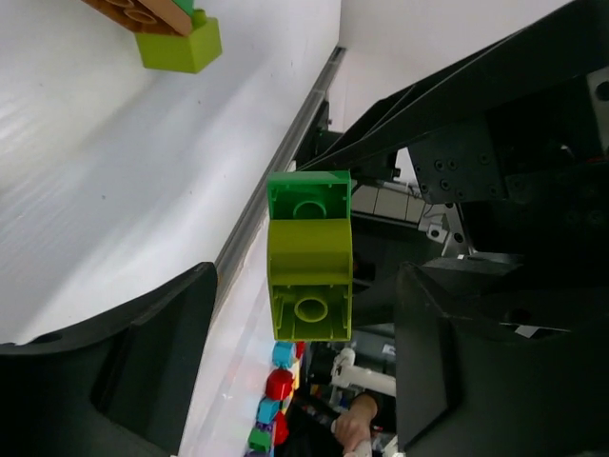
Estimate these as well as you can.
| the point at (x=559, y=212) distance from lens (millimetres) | 143 |
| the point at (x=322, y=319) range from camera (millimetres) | 156 |
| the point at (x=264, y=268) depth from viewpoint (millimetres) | 481 |
